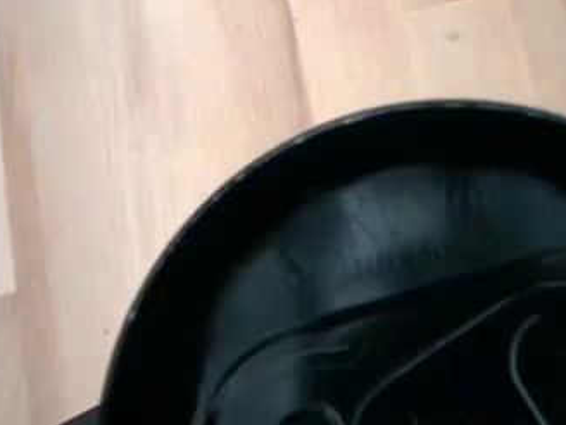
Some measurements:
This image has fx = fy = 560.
Prompt: If I'm looking through this camera, how far away is the spot at pixel (176, 156)? [inches]
Response: 9.9 inches.

Prompt: Compute the depth of the spot at pixel (23, 28) in camera coordinates. [inches]
Response: 11.2 inches.

Prompt: Does the spot at pixel (461, 0) lie farther from the camera than the spot at pixel (95, 57)?
Response: No.

Prompt: So how far away from us is the spot at pixel (130, 88) in this picture? [inches]
Response: 10.4 inches.

